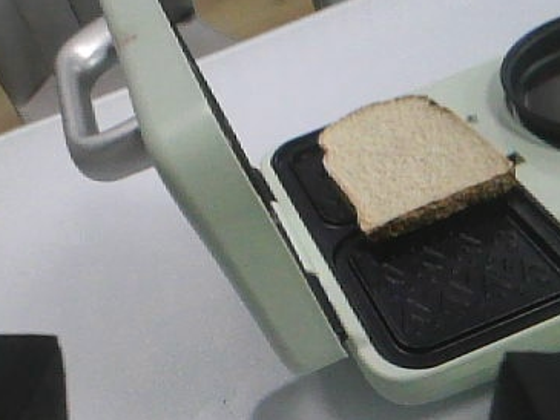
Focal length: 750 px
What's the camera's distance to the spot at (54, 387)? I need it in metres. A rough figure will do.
Roughly 0.10 m.

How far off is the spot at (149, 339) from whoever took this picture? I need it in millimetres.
The depth is 553 mm.

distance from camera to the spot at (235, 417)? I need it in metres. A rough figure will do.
0.48 m, roughly.

